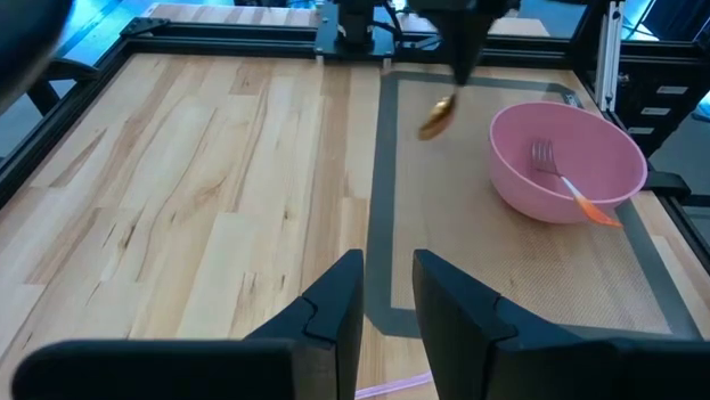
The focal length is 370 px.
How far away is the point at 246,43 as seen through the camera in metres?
0.61

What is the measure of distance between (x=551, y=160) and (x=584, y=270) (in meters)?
0.14

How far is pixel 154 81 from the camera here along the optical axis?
0.56 metres

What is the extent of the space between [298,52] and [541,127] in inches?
15.44

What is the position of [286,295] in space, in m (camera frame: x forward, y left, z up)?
(0.339, 0.063, -0.088)

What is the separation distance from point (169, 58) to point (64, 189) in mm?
292

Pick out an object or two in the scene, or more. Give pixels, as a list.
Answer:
- spoon [438, 115]
- bowl [565, 166]

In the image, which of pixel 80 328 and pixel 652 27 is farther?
pixel 652 27

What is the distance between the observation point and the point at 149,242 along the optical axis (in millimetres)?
373

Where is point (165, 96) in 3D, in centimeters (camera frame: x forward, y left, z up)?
(53.6, 27.5, 15.1)

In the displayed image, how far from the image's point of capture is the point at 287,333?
60mm

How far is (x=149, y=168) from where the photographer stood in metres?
0.44

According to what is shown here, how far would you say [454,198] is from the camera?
417 millimetres

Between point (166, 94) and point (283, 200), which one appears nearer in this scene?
point (283, 200)

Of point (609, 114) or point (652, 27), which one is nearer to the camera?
point (609, 114)

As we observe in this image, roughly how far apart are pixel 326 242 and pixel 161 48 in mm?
478

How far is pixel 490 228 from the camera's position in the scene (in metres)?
0.39

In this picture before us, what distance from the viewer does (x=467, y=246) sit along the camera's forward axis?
1.233 ft
